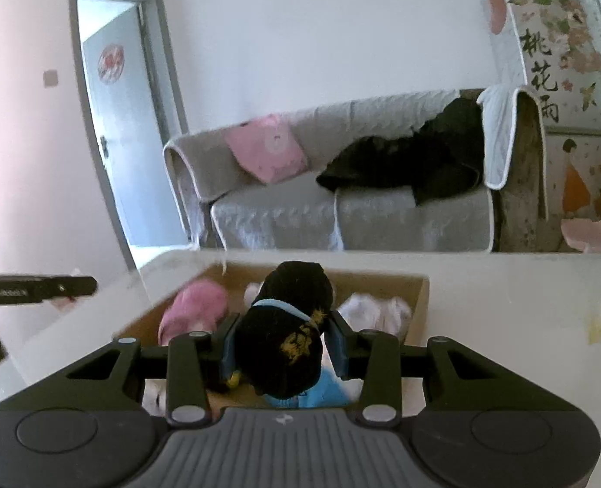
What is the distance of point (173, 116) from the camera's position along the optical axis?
2.016 m

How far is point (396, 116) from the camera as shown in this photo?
149.1 centimetres

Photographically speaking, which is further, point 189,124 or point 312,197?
point 189,124

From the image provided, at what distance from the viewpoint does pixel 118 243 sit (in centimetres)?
159.2

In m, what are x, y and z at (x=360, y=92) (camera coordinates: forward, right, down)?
(1.633, 0.339, -0.842)

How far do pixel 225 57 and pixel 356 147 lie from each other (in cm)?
120.7

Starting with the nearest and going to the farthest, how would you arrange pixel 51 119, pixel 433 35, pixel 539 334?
pixel 539 334
pixel 51 119
pixel 433 35

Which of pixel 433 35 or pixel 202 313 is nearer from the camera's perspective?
pixel 202 313

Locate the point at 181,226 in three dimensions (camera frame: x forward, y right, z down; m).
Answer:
(2.326, -0.899, -0.135)

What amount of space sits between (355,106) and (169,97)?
1294 millimetres

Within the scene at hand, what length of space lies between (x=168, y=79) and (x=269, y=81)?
74.6cm

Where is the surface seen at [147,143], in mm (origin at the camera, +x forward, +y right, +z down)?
(2103, -1118, -742)

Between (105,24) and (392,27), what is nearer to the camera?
(392,27)

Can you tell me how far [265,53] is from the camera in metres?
1.719

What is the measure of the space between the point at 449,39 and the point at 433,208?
1.072 metres

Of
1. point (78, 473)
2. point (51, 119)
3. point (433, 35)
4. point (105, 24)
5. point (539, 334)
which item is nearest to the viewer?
point (78, 473)

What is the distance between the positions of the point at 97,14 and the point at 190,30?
2.712 ft

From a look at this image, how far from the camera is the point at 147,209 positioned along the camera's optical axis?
235.0cm

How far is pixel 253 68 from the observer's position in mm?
1784

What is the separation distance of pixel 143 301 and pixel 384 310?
0.441 m

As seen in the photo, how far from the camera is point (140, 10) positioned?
66.07 inches

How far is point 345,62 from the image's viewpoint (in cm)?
159.4

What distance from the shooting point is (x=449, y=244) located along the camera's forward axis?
1.061 meters
